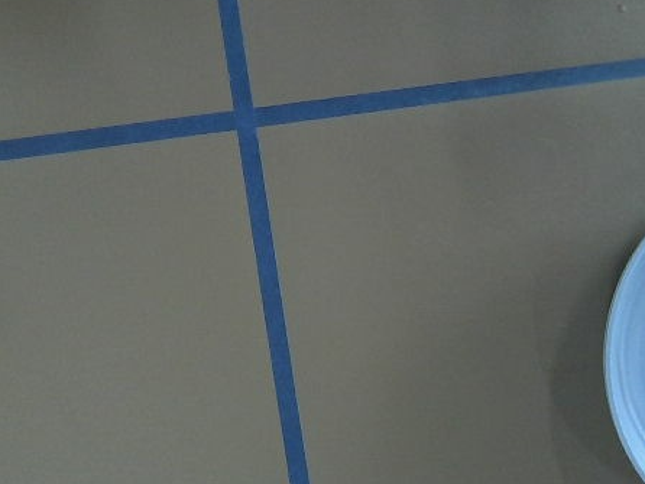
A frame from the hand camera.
<question>How far is the spot at column 217, row 48 from me, looking through this camera, in meters?</question>
<answer>Along the camera's viewing axis, the spot at column 217, row 48 is 0.353 m out.</answer>
<question>Could you estimate how far the spot at column 336, row 135 is from the camera, in meters?</question>
<answer>The camera sees the spot at column 336, row 135 at a depth of 0.349 m.</answer>
<question>The spot at column 524, row 42: more than 0.81 m from the lens or not? (Y/N)</question>
<answer>N</answer>
<question>If I'm looking through this camera, how far away is the spot at column 324, row 58, in meters?</question>
<answer>From where the picture was taken, the spot at column 324, row 58 is about 0.350 m away.</answer>
<question>how far away is the spot at column 561, row 366 from the camera in this shot
(Unit: meters)</question>
<answer>The camera is separated from the spot at column 561, row 366 by 0.355 m.</answer>
<question>Please estimate how far the spot at column 326, row 246 lies from the spot at column 524, row 42. (Unit: meters)</question>
<answer>The real-world distance between the spot at column 326, row 246 and the spot at column 524, row 42 is approximately 0.149 m.</answer>
<question>Give me the range from the camera to the spot at column 326, row 246. (Unit: meters)</question>
<answer>The photo places the spot at column 326, row 246 at a depth of 0.346 m.</answer>
<question>Please tell me the depth of the spot at column 495, row 465 as seen from the camera. (Unit: meters)</question>
<answer>The z-distance from the camera to the spot at column 495, row 465 is 0.353 m.</answer>
